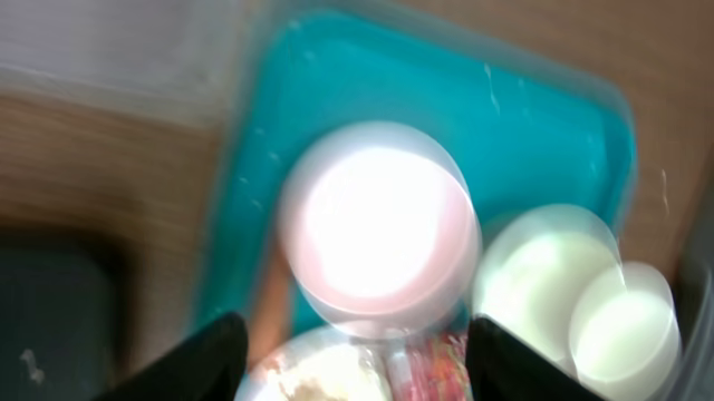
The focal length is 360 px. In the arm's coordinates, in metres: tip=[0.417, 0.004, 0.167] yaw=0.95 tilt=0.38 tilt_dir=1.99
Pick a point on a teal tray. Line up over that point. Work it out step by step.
Teal tray: pixel (527, 118)
Spot straight below the gripper: (311, 220)
Offset right in the image ~ 0.169 m
Offset up in the image ~ 0.075 m
Image right, in the arm's axes = (cos(yaw), sin(yaw)) = (cos(0.95), sin(0.95)) = (0.582, 0.813)
Image up, in the arm's axes = (-sin(yaw), cos(yaw)) = (-0.813, 0.582)
Move = offset right * image right + offset up * image up = 0.169 * (0.582, 0.813) + 0.075 * (-0.813, 0.582) = (0.037, 0.181) m
New position = tip + move = (0.417, 0.004) + (0.037, 0.181) = (0.454, 0.185) m
Length of the move = sqrt(0.037**2 + 0.181**2) = 0.185 m
Lined up already (within 0.02 m)? 0.185 >= 0.02, so no
